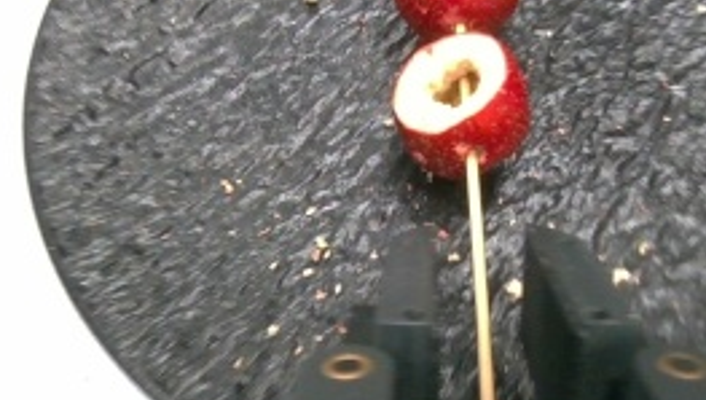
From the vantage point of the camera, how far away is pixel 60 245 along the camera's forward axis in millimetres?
121

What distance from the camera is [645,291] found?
120 mm

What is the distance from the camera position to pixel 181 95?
146mm

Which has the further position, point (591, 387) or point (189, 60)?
point (189, 60)

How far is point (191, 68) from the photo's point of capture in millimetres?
150

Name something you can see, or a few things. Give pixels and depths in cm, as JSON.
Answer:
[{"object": "skewer", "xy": [484, 363], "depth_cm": 8.5}]

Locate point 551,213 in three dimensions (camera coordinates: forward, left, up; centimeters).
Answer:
(13.3, -4.7, -0.3)

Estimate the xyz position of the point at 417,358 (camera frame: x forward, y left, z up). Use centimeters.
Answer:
(7.2, -0.8, -2.0)

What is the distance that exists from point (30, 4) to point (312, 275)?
123 mm

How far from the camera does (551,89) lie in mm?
150

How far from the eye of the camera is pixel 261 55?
15.5 cm

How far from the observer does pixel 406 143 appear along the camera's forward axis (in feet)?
0.386

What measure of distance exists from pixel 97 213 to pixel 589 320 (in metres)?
0.100

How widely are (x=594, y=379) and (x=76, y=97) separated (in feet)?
0.406

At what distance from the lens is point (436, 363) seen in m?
0.073

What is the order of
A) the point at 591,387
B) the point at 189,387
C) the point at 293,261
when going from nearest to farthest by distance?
the point at 591,387 < the point at 189,387 < the point at 293,261

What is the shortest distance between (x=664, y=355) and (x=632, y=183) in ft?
0.251

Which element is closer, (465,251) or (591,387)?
(591,387)
